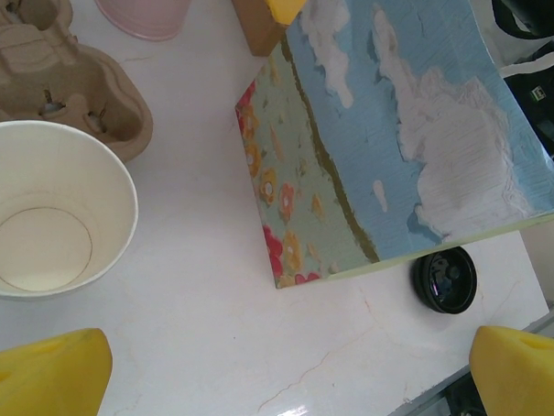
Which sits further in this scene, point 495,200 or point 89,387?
point 495,200

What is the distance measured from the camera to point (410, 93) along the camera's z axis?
204mm

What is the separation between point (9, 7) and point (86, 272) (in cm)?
24.0

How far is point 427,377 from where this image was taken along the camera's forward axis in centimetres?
43.5

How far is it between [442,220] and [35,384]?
0.621ft

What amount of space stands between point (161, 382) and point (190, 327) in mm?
47

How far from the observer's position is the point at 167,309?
0.307m

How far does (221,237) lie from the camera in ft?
1.158

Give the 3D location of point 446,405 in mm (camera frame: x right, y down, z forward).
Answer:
(211, 246, 438)

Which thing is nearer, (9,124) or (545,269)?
(9,124)

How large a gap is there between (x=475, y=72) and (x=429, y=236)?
0.089 metres

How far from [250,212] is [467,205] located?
0.762 feet

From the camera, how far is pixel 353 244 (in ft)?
0.846

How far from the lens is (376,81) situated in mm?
224

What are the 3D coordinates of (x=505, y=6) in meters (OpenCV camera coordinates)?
(0.114, -0.101, 0.177)

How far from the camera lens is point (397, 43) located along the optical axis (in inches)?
8.16

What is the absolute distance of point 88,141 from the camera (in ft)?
0.634

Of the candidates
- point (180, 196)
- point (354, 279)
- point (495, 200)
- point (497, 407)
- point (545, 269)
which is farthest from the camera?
point (545, 269)

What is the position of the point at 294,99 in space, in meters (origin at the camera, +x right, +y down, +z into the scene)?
(0.015, -0.091, 0.302)

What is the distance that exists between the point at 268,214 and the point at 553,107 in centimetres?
23.9

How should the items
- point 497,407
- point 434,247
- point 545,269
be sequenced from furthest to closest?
point 545,269 > point 434,247 > point 497,407

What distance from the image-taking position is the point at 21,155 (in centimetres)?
19.5

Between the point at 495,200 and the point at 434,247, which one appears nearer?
the point at 495,200
